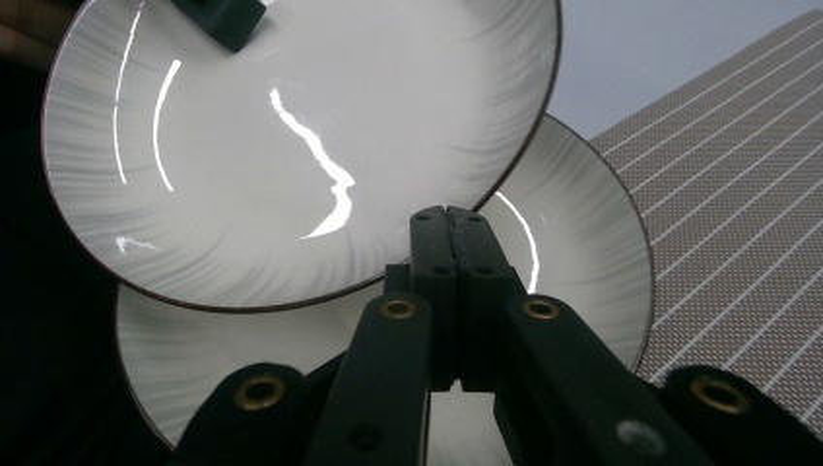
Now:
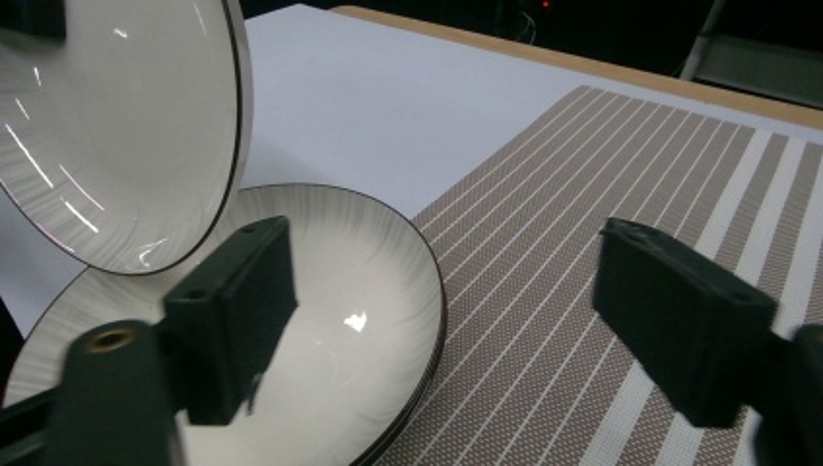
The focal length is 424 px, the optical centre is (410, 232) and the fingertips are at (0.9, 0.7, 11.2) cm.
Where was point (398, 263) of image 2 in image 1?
[578, 201]
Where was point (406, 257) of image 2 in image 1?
[589, 199]
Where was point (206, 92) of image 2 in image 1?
out of view
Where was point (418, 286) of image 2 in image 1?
[609, 240]
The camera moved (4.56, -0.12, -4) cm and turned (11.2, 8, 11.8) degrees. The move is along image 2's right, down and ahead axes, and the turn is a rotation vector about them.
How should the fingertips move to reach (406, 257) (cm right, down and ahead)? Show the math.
In image 1: (589, 199)
Lens distortion: small
With the camera's turn undone = (589, 199) rotated by (-11.2, -8, -11.8) degrees = (521, 253)
Disparity in x = 521 − 406 = 115 px
Pixels from centre = 521 − 410 = 111 px
Depth = (focal length × move right − pixels from centre × move ahead) / disparity = (424 × 4.56 − 111 × (-4)) / 115 = (1933.44 − (-444)) / 115 = 2377.44 / 115 = 20.7 cm
Right of the camera = (x − centre x) × depth / focal length = (406 − 410) × 20.7 / 424 = -0.2 cm
Down from the camera = (y − centre y) × depth / focal length = (257 − 232) × 20.7 / 424 = 1.2 cm
Offset = (right, down, depth) − fingertips = (-0.2, 1.2, 20.7) − (0.9, 0.7, 11.2) = (-1.1, 0.5, 9.5) cm
Between the fingers? no
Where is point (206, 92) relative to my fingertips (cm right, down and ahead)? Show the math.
In image 1: out of view, so can't triangulate
Depth ≈ 17.4 cm
Right of the camera = (x − centre x) × depth / focal length = (206 − 410) × 17.4 / 424 = -8.4 cm
Down from the camera = (y − centre y) × depth / focal length = (92 − 232) × 17.4 / 424 = -5.7 cm
Offset = (right, down, depth) − fingertips = (-8.4, -5.7, 17.4) − (0.9, 0.7, 11.2) = (-9.3, -6.4, 6.2) cm
Between the fingers? no
